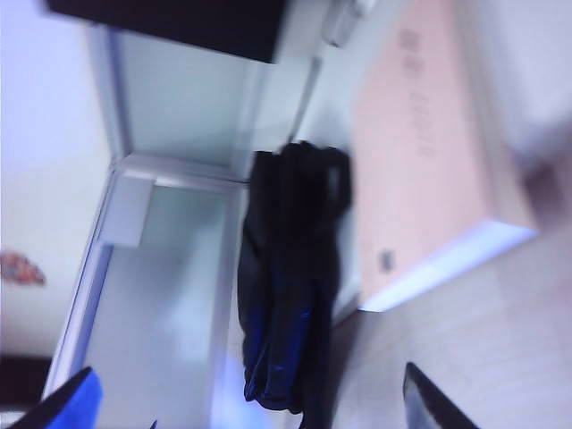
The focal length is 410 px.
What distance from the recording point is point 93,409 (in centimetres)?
9.2

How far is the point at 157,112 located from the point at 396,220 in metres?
0.723

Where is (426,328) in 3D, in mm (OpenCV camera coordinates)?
(121, 103, 363)

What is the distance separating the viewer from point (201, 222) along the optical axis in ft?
3.158

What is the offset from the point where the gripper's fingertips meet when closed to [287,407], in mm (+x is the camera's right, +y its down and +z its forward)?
(4, 235, 478)

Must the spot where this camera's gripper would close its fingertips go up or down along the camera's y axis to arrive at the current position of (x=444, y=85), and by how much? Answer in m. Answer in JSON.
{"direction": "up", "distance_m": 0.117}

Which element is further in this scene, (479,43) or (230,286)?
(230,286)

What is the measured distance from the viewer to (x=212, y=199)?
998 millimetres

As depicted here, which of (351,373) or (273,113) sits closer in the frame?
(351,373)

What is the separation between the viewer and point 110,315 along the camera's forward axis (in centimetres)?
80.0

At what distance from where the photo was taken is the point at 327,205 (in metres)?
0.450

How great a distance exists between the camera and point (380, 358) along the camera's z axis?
444 millimetres

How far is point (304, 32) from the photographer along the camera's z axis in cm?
69.6

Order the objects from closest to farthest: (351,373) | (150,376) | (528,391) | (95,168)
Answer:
(528,391) < (351,373) < (150,376) < (95,168)

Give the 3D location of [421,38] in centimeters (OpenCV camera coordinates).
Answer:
(9.5, -12.7, 29.8)

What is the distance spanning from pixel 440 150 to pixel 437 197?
2.9 cm

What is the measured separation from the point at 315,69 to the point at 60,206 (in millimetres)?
941

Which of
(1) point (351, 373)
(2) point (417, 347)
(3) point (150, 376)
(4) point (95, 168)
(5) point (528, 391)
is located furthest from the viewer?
(4) point (95, 168)

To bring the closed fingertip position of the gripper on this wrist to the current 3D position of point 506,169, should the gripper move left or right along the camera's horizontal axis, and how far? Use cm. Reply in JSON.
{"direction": "right", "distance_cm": 12.1}

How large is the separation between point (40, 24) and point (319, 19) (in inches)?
20.24

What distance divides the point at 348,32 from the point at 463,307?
41.3 centimetres

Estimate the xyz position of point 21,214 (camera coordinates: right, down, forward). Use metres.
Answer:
(-0.860, 0.003, 1.304)

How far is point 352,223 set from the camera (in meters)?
0.426

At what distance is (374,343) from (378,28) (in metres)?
0.354

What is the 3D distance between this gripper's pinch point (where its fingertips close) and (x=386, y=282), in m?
0.205

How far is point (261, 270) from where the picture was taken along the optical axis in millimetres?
465

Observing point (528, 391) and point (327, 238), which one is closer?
point (528, 391)
